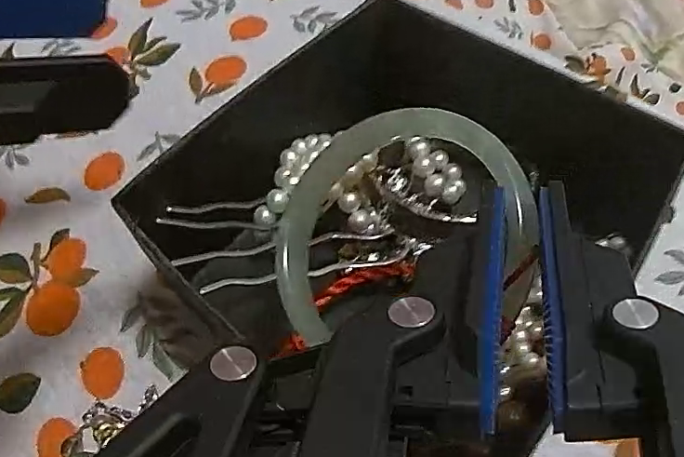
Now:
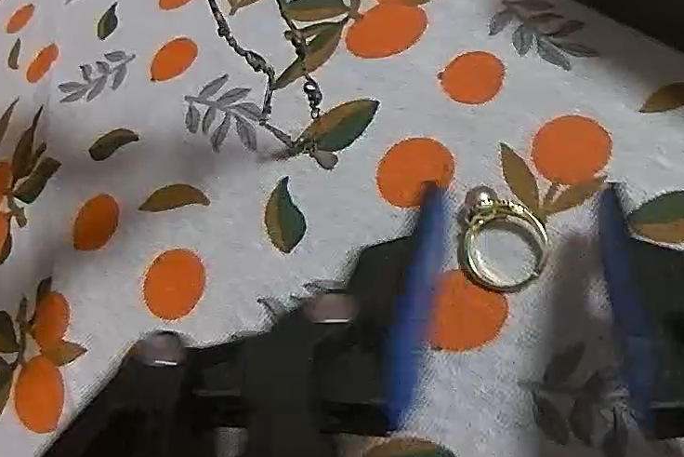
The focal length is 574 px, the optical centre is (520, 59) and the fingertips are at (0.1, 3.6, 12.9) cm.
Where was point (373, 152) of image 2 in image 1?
[35, 422]
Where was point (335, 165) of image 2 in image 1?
[12, 426]
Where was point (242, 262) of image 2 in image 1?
out of view
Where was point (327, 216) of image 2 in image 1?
out of view
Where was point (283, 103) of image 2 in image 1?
out of view
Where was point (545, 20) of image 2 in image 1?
[164, 323]
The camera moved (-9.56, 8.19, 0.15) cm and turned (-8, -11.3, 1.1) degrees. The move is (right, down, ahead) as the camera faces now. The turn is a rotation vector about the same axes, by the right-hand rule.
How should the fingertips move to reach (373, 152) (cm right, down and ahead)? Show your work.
Same point in image 1: (35, 422)
Lens distortion: too large to triangulate
Depth: about 15.4 cm
Right of the camera: about -4.1 cm
Down from the camera: about 2.6 cm
From the fingertips = (right, down, depth) - fingertips = (-4.1, 2.6, 15.4) - (0.1, 3.6, 12.9) = (-4.2, -1.0, 2.5) cm
Would the fingertips close on that exact spot? no
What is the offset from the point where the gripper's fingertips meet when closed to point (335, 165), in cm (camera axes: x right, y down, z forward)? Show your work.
Same point in image 1: (12, 426)
Lens distortion: too large to triangulate
Depth: about 15.1 cm
Right of the camera: about -5.1 cm
Down from the camera: about 2.9 cm
From the fingertips = (right, down, depth) - fingertips = (-5.1, 2.9, 15.1) - (0.1, 3.6, 12.9) = (-5.2, -0.7, 2.2) cm
Would the fingertips close on that exact spot? no
